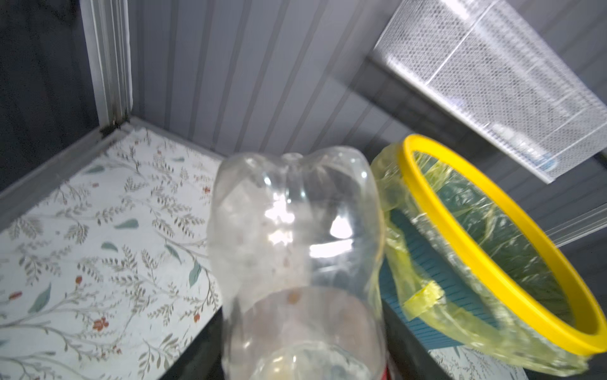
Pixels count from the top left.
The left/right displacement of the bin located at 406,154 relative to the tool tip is 0.122 m right.
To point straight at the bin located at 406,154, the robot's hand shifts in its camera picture up.
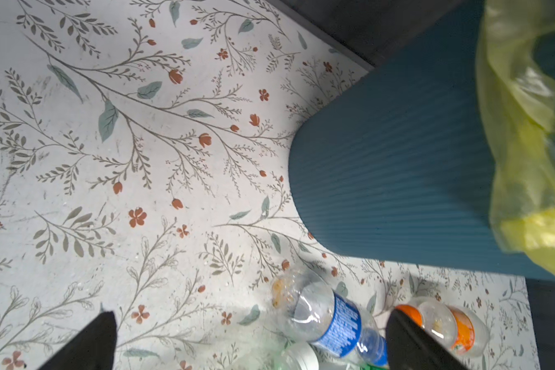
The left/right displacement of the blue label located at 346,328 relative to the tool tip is 0.099 m right.
